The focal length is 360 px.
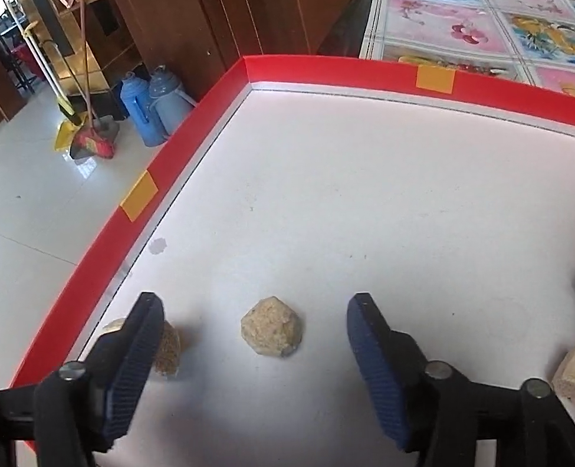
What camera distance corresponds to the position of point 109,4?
58.21 inches

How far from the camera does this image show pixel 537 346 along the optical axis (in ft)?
0.38

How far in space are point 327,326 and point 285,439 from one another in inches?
1.83

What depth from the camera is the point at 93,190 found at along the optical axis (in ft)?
4.96

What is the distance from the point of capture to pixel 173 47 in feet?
4.36

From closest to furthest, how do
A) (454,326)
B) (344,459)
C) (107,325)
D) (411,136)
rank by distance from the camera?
(344,459) → (454,326) → (107,325) → (411,136)

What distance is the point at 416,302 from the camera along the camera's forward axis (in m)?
0.14

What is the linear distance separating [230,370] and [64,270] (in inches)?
55.03

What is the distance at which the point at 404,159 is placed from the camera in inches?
7.39

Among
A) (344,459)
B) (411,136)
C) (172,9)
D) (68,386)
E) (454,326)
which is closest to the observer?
(68,386)

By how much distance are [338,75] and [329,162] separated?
7.2 cm

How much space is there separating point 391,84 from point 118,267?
194mm

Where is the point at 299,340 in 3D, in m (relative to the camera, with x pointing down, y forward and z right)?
(0.041, 0.135, 0.005)

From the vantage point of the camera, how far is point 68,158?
5.757 ft

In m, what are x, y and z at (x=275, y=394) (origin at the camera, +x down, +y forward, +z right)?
(0.060, 0.125, -0.004)

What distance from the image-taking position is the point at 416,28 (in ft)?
0.99

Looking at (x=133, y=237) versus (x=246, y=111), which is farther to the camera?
(x=246, y=111)

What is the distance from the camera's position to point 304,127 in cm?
21.5

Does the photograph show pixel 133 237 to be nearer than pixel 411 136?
Yes

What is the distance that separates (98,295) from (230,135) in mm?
125

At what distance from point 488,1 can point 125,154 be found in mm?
1668

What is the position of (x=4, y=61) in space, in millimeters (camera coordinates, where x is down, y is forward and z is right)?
(-1612, 2406, -2701)
